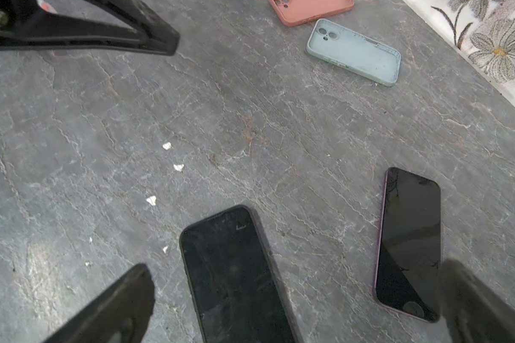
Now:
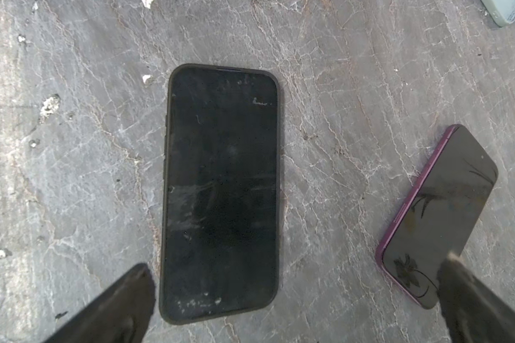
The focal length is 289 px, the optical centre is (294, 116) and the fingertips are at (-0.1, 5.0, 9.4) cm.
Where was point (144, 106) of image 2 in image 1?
[169, 268]
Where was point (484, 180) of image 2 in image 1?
[429, 197]
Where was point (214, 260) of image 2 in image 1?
out of view
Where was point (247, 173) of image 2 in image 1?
[249, 280]
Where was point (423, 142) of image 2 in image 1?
[371, 193]
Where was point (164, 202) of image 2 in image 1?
[201, 329]
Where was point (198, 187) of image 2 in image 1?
[220, 306]
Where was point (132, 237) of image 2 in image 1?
out of view
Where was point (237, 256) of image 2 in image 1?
out of view
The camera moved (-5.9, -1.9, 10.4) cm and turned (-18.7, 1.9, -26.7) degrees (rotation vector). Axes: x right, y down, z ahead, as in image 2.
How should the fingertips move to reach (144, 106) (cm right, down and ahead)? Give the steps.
In image 1: (169, 268)
Lens distortion: small
With the camera's turn undone = (169, 268) rotated by (18.7, -1.9, 26.7) degrees = (136, 99)
Parallax in x = 136 - 144 = -8 px, too small to triangulate
Estimated depth ~ 18.5 cm
Right of the camera = (x - centre x) * depth / focal length = (144 - 294) * 18.5 / 289 = -9.6 cm
Down from the camera = (y - centre y) * depth / focal length = (106 - 116) * 18.5 / 289 = -0.6 cm
From the fingertips = (right, down, depth) - fingertips = (-9.6, -0.6, 18.5) - (-0.1, 5.0, 9.4) = (-9.5, -5.6, 9.1) cm
Between the fingers? no
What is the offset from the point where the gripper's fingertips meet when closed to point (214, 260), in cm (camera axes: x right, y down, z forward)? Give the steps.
In image 1: out of view, so can't triangulate
Estimated depth ~ 18.4 cm
Right of the camera ~ -5.1 cm
Down from the camera ~ 8.6 cm
From the fingertips = (right, down, depth) - fingertips = (-5.1, 8.6, 18.4) - (-0.1, 5.0, 9.4) = (-5.0, 3.6, 9.0) cm
Between the fingers? no
